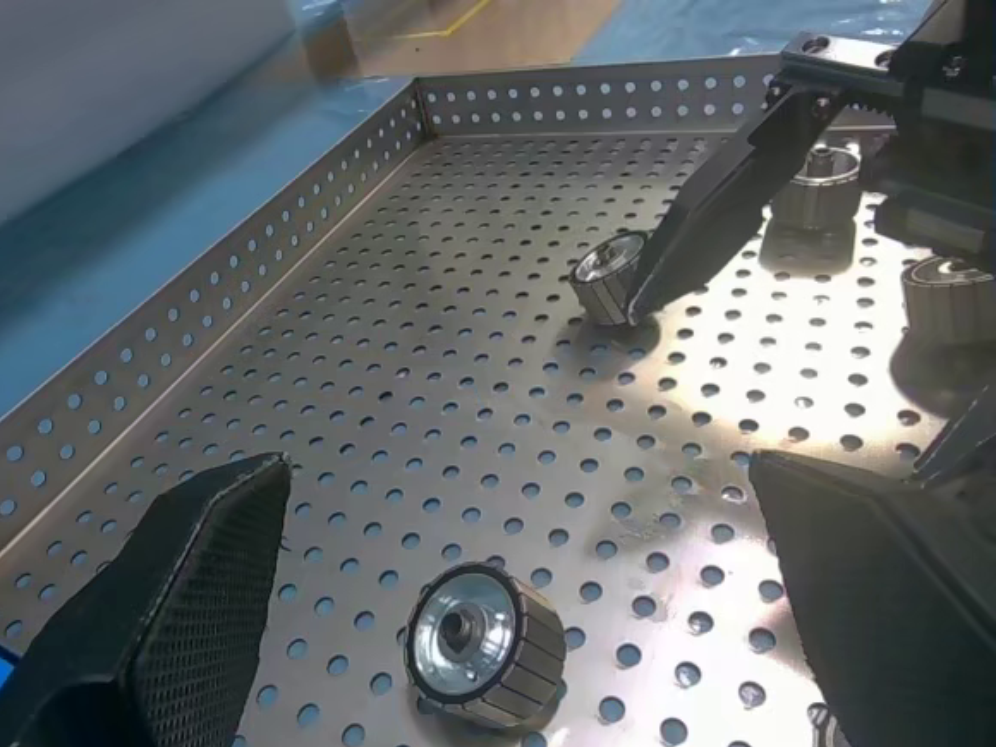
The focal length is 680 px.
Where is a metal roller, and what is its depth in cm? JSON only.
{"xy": [486, 636], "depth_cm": 16.4}
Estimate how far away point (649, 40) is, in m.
0.519
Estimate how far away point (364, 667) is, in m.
0.194
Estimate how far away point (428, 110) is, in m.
0.454
